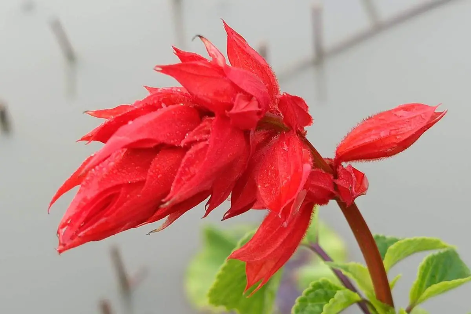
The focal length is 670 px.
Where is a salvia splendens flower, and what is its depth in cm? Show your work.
Location: (221, 155)
Edges: (63, 183), (442, 115)
Apparent size = √((442 - 63)² + (183 - 115)²) = 385 px
Real size ≈ 6.6 cm
Depth = focal length × real size / apparent size = 670 × 6.6 / 385 = 11.5 cm
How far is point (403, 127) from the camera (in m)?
0.126
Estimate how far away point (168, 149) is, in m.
0.111
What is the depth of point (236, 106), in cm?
11.2
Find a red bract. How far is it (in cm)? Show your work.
Location: (223, 86)
Edges: (157, 65), (268, 108)
Apparent size = √((268 - 157)² + (108 - 65)²) = 119 px
Real size ≈ 2.0 cm
Depth = focal length × real size / apparent size = 670 × 2.0 / 119 = 11.3 cm
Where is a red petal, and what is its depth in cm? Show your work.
Location: (152, 131)
Edges: (88, 165), (198, 114)
Apparent size = √((198 - 88)² + (165 - 114)²) = 121 px
Real size ≈ 2.0 cm
Depth = focal length × real size / apparent size = 670 × 2.0 / 121 = 11.1 cm
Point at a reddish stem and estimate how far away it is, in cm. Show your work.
Location: (353, 223)
Edges: (277, 115), (393, 306)
Apparent size = √((393 - 277)² + (306 - 115)²) = 223 px
Real size ≈ 4.6 cm
Depth = focal length × real size / apparent size = 670 × 4.6 / 223 = 13.8 cm
